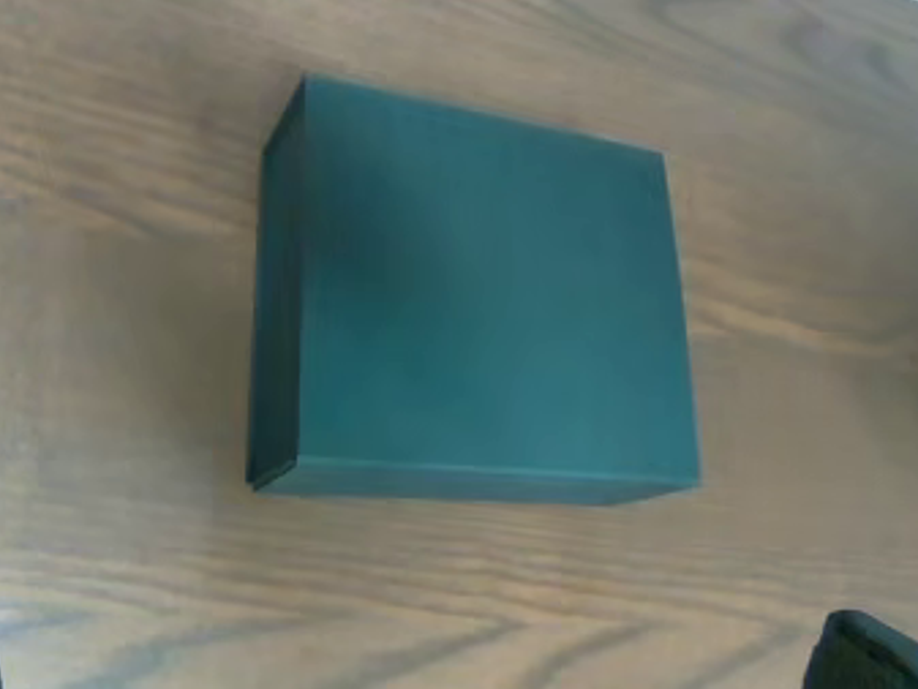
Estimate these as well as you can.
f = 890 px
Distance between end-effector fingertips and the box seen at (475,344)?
It measures 12.0 inches.
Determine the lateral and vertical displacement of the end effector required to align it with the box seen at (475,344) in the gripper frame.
Move the gripper 1.4 inches right and 4.1 inches down.
